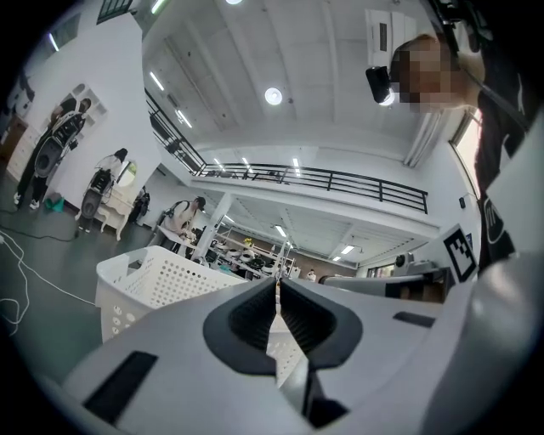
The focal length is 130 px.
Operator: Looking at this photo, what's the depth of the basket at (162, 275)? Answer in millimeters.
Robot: 256 mm
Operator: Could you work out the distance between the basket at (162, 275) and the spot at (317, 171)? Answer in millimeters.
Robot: 3640 mm
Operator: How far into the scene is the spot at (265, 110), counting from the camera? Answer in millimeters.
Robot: 3767 mm
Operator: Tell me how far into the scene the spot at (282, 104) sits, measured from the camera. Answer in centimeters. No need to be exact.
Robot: 342 cm
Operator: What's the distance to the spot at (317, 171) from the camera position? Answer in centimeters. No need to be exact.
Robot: 327 cm
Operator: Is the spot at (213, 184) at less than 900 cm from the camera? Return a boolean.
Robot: true
